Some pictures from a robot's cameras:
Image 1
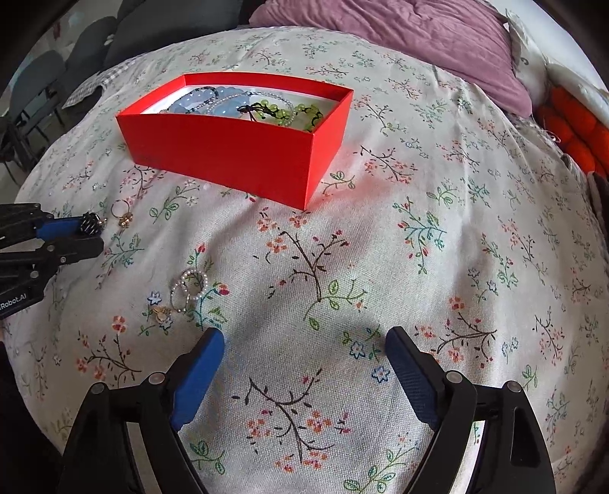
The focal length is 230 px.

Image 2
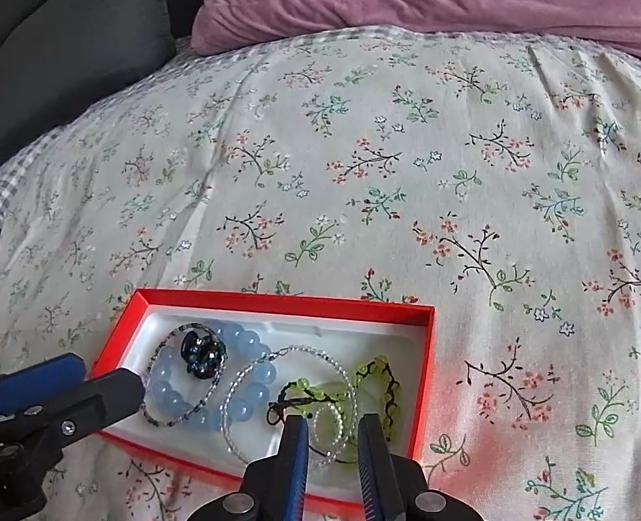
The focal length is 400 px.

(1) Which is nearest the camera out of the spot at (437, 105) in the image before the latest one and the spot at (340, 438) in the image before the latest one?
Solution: The spot at (340, 438) in the image before the latest one
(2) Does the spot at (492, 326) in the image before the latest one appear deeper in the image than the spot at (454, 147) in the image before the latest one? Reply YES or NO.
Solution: NO
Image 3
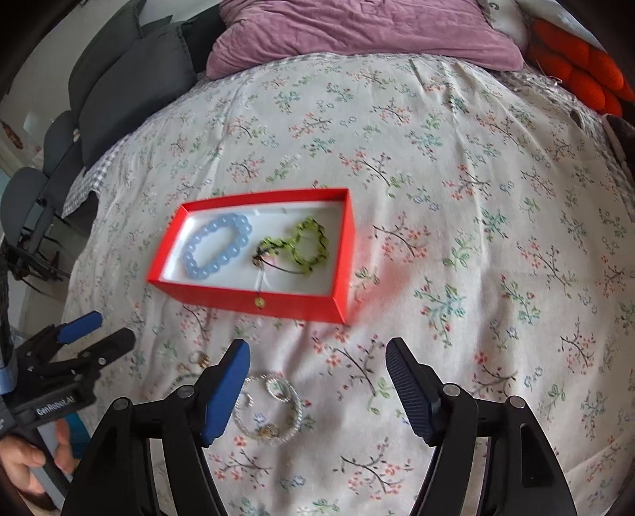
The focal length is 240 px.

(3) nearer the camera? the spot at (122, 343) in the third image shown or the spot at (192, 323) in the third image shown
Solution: The spot at (122, 343) in the third image shown
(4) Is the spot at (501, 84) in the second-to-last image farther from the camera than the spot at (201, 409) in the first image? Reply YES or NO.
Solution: YES
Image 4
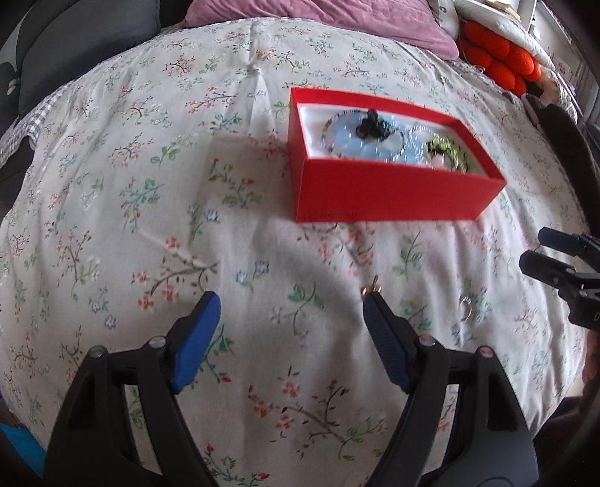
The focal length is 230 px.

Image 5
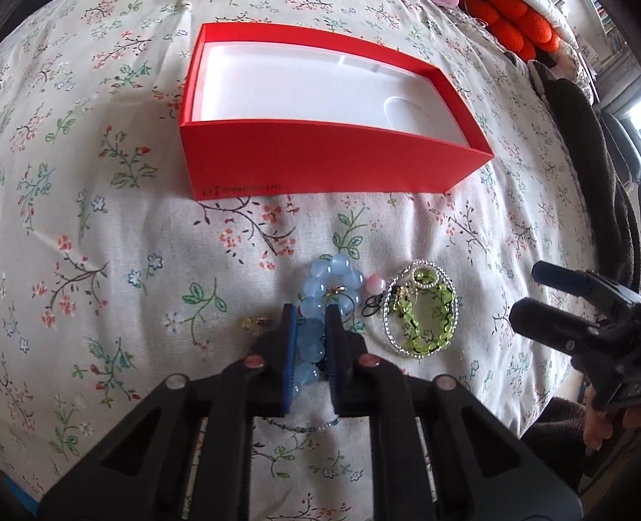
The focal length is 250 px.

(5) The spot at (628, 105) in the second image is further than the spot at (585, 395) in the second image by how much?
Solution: 10.2cm
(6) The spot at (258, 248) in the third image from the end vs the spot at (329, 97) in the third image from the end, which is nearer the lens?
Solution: The spot at (258, 248) in the third image from the end
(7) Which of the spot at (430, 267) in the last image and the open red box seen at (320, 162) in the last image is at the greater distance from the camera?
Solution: The spot at (430, 267) in the last image
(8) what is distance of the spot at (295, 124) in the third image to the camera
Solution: 29.3cm
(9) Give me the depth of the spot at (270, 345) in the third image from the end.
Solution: 19.9cm
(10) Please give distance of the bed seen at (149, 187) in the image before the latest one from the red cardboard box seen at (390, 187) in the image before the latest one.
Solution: 17.7cm
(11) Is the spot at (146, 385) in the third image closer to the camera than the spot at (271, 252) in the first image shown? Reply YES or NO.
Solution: NO
